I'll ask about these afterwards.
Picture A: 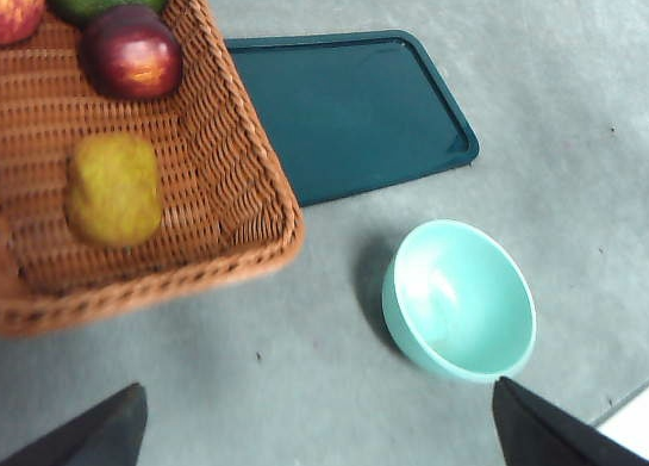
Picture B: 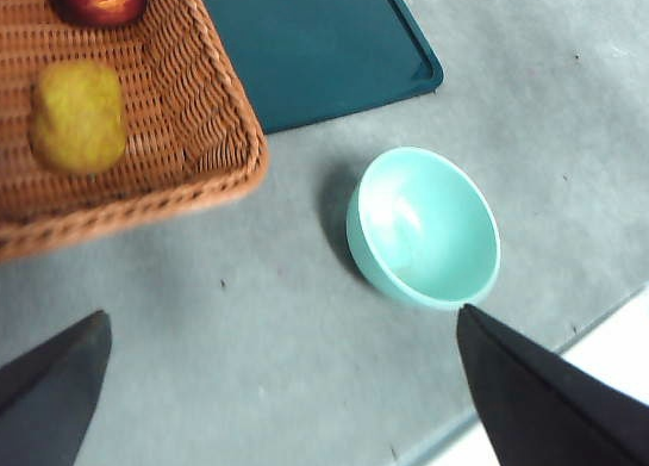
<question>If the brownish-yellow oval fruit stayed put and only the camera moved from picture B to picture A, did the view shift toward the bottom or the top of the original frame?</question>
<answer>The top</answer>
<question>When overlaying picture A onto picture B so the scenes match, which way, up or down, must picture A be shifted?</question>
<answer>Up</answer>
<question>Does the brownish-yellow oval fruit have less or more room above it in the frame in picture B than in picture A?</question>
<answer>Less</answer>
